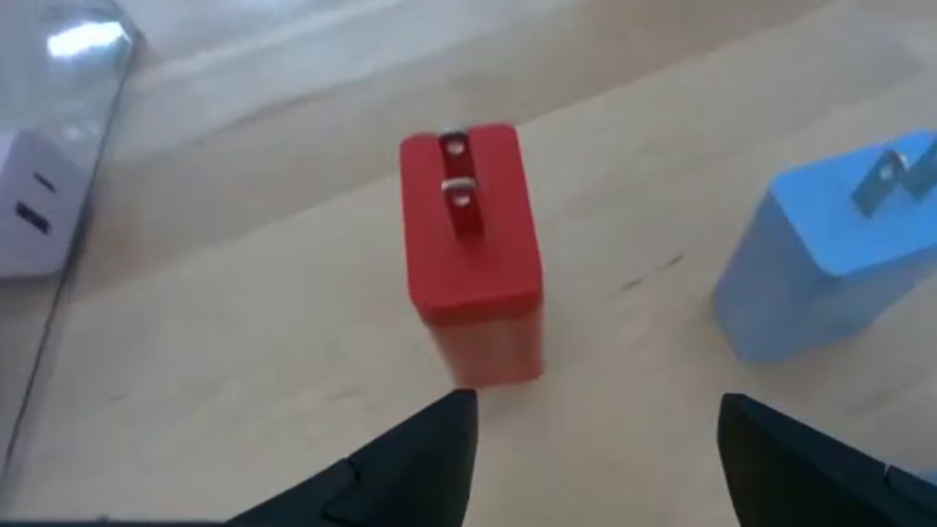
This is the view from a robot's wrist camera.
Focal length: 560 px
[request] If someone behind the camera can't find the light-blue plug block at pixel <851, 243>, should I say check to the left or right of the red plug block at pixel <473, 252>?
[reply] right
[request] If this photo were rotated 90 degrees counterclockwise, would the red plug block at pixel <473, 252> end up below or above the light-blue plug block at pixel <851, 243>?
[reply] below
